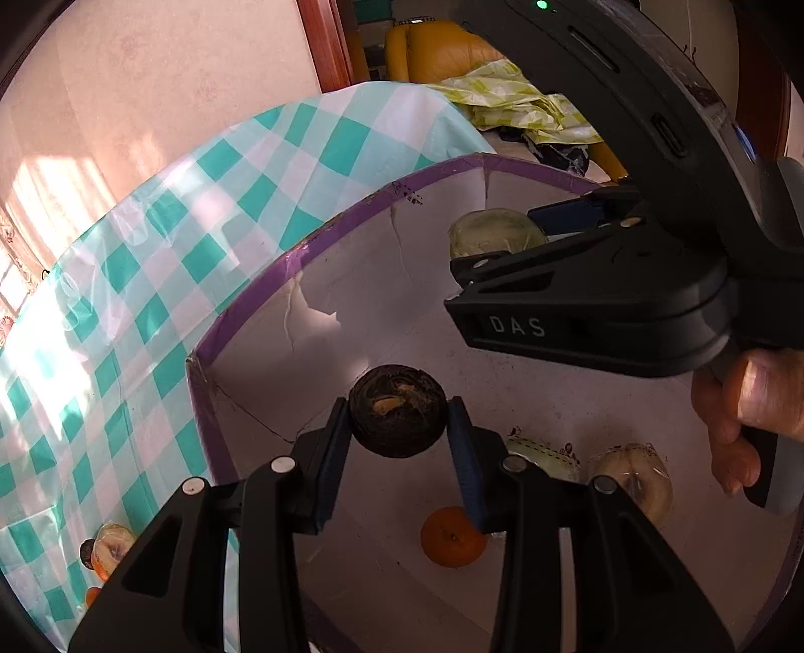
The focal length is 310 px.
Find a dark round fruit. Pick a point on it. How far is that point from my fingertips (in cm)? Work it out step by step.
Where the fingertips would meet: at (399, 410), depth ≈ 13.1 cm
Dark round fruit: at (396, 411), depth ≈ 10.7 cm
Forward = object depth - fingertip depth = 10.7 - 13.1 = -2.4 cm
Right of the fingertips ≈ -0.1 cm
Down from the fingertips ≈ -0.6 cm
Straight-line distance = sqrt(forward^2 + right^2 + down^2) = sqrt((-2.4)^2 + (-0.1)^2 + (-0.6)^2) = 2.5 cm
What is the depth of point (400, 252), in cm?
21.5
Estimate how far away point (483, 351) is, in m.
0.232
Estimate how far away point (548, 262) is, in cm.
7.7
